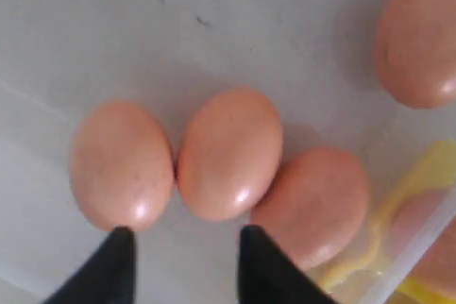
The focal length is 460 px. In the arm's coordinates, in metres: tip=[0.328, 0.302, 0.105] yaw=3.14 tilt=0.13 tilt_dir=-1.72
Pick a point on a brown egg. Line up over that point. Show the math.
Brown egg: at (433, 32)
Spot straight below the gripper: (181, 182)
Error right in the picture ≈ 0.091 m
Error up in the picture ≈ 0.058 m
Picture right, in the arm's axes = (cos(yaw), sin(yaw)) = (cos(3.14), sin(3.14)) = (-1.000, 0.002)
Picture up, in the arm's axes = (-sin(yaw), cos(yaw)) = (-0.002, -1.000)
Move = error right * picture right + error up * picture up = 0.091 * (-1.000, 0.002) + 0.058 * (-0.002, -1.000) = (-0.091, -0.058) m
Target = tip + move = (0.328, 0.302) + (-0.091, -0.058) = (0.237, 0.244) m
Length of the move = sqrt((-0.091)^2 + (-0.058)^2) = 0.108 m
Lined up to begin with (within 0.02 m)? 0.108 >= 0.02, so no
